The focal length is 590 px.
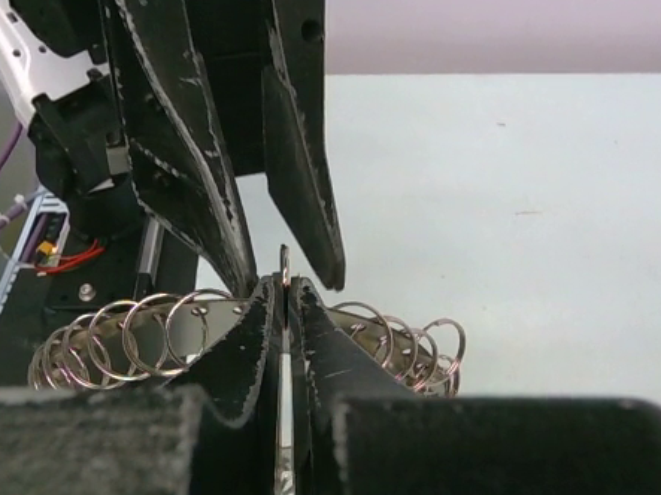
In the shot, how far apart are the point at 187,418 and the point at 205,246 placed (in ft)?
0.513

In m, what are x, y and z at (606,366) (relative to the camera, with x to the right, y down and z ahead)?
(0.214, 0.092, 0.469)

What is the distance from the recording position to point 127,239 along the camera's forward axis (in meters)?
0.516

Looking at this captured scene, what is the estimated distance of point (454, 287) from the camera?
1.683 feet

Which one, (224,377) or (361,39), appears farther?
(361,39)

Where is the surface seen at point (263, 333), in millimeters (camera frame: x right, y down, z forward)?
(-12, 15, 103)

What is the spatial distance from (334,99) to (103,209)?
32.1cm

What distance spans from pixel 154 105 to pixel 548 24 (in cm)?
69.1

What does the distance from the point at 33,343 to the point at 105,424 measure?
47.7cm

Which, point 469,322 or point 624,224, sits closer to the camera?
point 469,322

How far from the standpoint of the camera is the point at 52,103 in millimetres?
408

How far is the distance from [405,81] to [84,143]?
1.397 feet

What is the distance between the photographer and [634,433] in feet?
0.113

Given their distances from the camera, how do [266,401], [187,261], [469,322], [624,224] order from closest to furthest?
[266,401], [469,322], [187,261], [624,224]

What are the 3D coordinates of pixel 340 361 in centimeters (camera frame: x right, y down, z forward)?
(0.2, 1.8, 9.2)

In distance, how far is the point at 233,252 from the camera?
0.166 m

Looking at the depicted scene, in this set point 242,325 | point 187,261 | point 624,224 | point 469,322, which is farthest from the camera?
point 624,224

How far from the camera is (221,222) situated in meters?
0.168

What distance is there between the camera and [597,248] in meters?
0.550

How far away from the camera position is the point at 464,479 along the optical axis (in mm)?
32

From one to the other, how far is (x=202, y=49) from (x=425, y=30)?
608 millimetres

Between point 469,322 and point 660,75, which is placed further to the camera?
point 660,75

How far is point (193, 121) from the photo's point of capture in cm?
16.9
